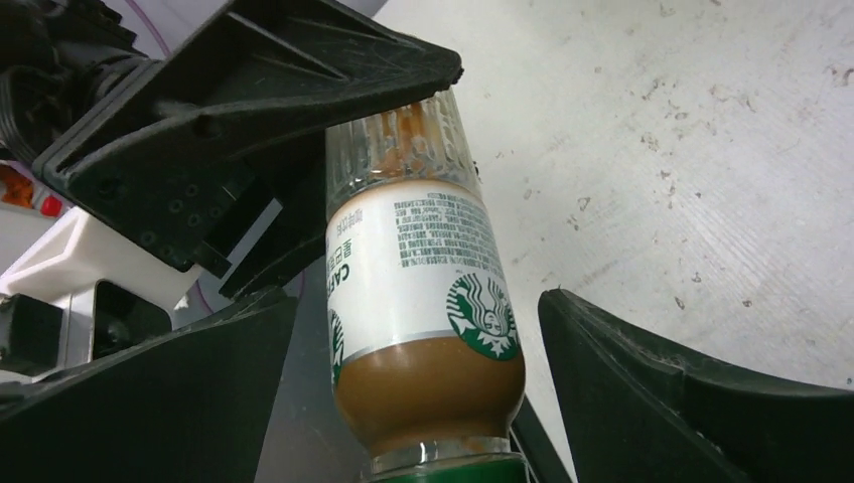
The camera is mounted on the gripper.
**Question:** Along the viewing direction, how far away is the bottle at pixel (428, 361) in centimeters?
**Answer:** Looks like 10.2 centimeters.

**Question:** Relative to the gripper, how far over to the left or right is the bottle at pixel (428, 361) in centimeters?
**Answer:** 0.4 centimeters right, roughly.

